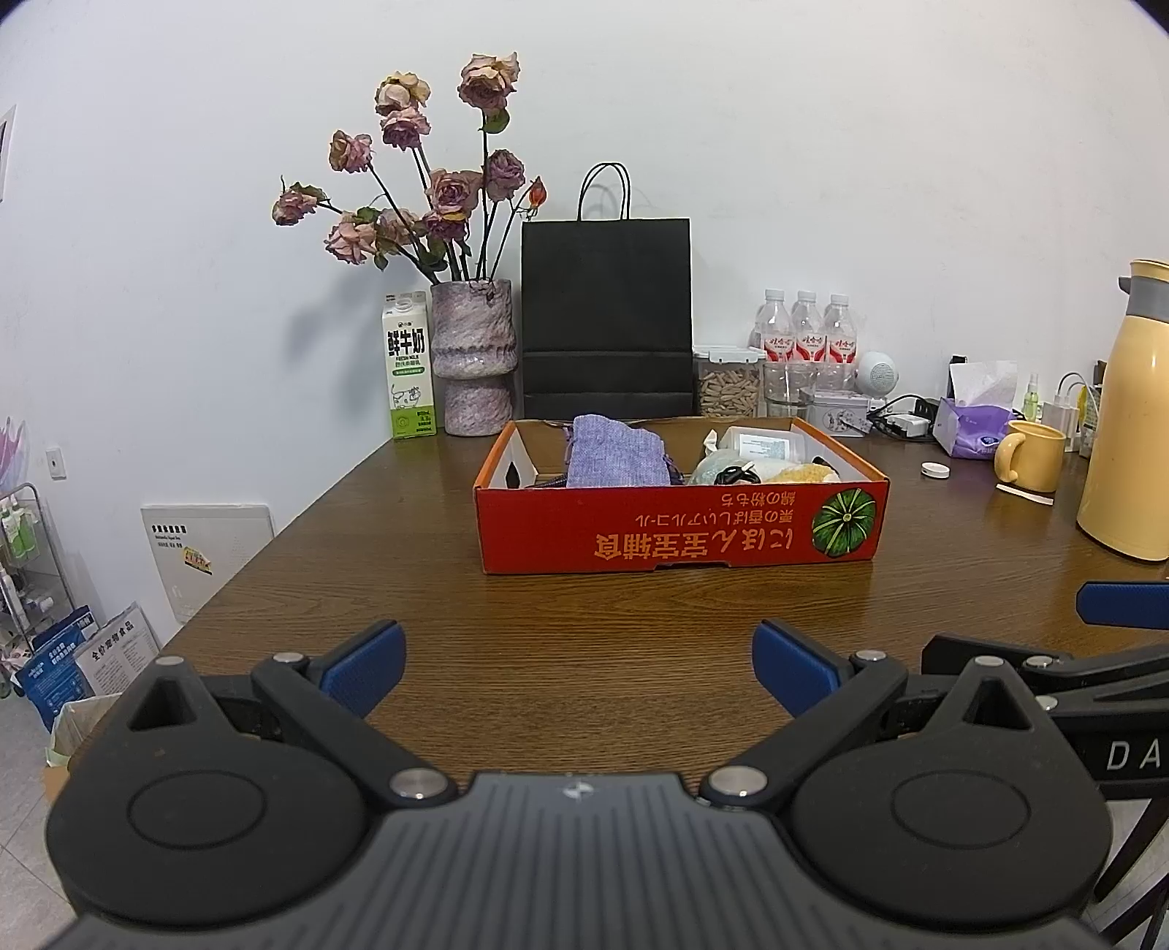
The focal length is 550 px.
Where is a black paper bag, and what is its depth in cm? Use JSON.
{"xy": [607, 315], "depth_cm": 78.0}
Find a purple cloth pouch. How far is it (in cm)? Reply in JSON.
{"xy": [618, 461], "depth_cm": 47.5}
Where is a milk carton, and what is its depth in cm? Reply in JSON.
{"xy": [411, 366], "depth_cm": 82.3}
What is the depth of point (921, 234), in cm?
79.8
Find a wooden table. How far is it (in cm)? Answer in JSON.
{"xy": [585, 614], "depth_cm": 36.9}
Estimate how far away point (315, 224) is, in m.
0.832
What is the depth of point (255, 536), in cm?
103.6
